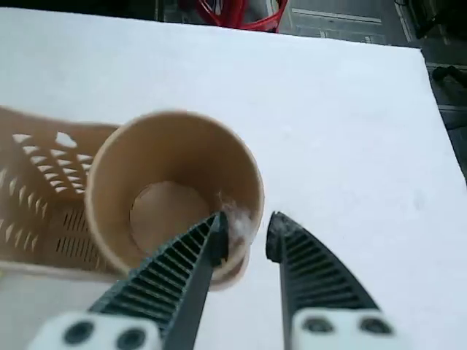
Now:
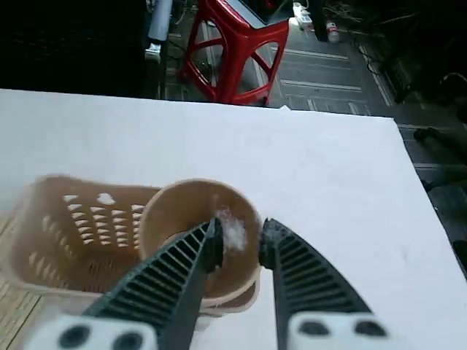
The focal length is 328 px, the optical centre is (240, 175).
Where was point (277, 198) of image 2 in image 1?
[285, 141]
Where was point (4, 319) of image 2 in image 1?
out of view
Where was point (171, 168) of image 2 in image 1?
[162, 103]
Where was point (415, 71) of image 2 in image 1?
[441, 2]
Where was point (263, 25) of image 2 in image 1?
out of view
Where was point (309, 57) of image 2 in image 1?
out of view
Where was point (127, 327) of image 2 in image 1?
on the gripper
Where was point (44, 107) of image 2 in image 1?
[10, 27]
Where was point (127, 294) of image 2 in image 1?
on the gripper
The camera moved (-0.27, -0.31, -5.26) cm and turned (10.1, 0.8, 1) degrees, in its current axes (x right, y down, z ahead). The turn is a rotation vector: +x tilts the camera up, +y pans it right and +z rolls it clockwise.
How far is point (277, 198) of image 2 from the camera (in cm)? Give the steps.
Match in image 1: (285, 141)
Lens distortion: small
With the camera's turn undone = (285, 141) rotated by (-10.1, -0.8, -1) degrees = (280, 198)
Parallax in x = 280 − 277 = 3 px, too small to triangulate
Estimated depth ≈ 43.1 cm
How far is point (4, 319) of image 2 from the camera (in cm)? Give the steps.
Match in image 1: out of view, so can't triangulate
Estimated depth ≈ 29.4 cm
